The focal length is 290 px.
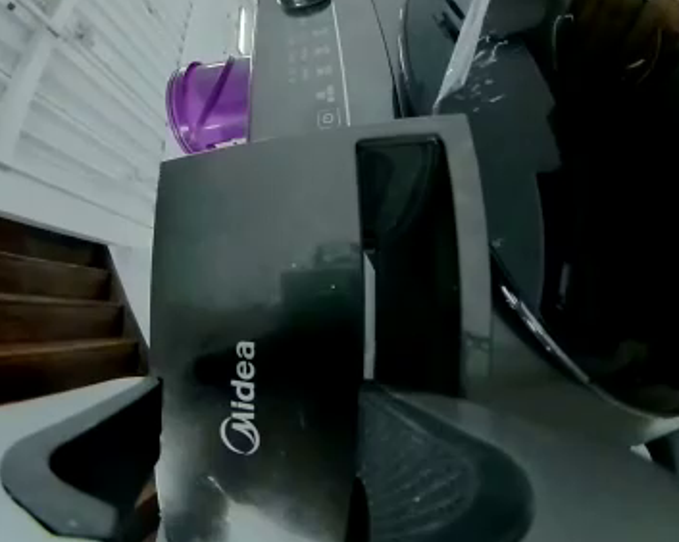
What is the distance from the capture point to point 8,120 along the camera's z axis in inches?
30.00

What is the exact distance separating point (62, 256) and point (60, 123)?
94.5cm

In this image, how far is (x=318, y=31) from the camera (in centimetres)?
24.5

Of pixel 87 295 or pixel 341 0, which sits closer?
pixel 341 0

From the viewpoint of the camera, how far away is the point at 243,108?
35.5 centimetres

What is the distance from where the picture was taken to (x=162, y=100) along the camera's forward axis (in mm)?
2334

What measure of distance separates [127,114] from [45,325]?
1936 millimetres

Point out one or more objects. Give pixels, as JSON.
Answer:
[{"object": "round door", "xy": [603, 235]}]

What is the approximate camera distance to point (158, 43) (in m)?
2.110

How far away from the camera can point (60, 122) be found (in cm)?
123.6

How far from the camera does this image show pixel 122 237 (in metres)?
1.711

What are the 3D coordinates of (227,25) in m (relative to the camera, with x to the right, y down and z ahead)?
(-1.529, -3.861, 3.443)

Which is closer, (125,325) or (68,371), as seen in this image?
(68,371)

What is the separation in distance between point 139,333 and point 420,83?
2006 millimetres

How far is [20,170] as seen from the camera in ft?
2.838

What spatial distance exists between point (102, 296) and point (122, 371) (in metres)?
0.551

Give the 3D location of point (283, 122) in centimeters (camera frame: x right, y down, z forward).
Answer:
(-4.5, -13.3, 23.7)

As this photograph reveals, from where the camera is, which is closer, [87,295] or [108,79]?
[87,295]
